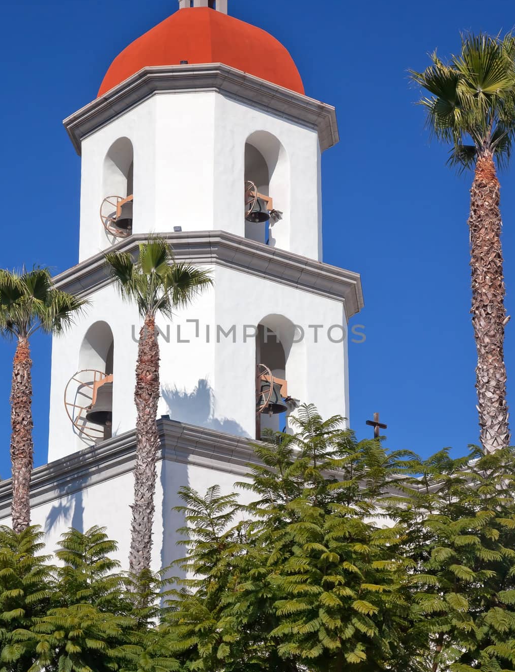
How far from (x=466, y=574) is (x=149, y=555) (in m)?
6.83

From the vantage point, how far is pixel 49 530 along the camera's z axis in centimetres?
2765

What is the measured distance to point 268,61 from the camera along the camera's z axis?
3069cm

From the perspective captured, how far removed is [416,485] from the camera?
28.3 m

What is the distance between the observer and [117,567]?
25.4 metres

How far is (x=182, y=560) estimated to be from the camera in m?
20.6

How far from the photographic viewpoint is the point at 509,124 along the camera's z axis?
2221 cm

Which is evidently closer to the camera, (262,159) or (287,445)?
(287,445)

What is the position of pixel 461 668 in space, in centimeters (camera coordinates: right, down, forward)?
(262, 427, 1804)

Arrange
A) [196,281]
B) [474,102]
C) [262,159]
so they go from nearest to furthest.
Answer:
1. [474,102]
2. [196,281]
3. [262,159]

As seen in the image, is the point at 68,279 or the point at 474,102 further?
the point at 68,279

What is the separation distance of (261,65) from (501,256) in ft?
35.6

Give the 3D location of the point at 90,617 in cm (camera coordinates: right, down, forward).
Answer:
(-230, 388, 1932)

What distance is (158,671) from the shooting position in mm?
19444

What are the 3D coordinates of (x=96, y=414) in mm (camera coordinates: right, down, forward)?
(-3259, 1601, 28356)

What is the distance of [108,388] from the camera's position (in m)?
28.8

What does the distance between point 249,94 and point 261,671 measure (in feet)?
46.0

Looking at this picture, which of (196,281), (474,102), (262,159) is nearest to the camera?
(474,102)

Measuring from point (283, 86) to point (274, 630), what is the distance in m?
15.4

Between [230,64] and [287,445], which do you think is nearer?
[287,445]

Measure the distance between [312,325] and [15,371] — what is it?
6672 millimetres

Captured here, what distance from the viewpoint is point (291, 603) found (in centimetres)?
1806

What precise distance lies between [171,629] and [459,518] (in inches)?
177
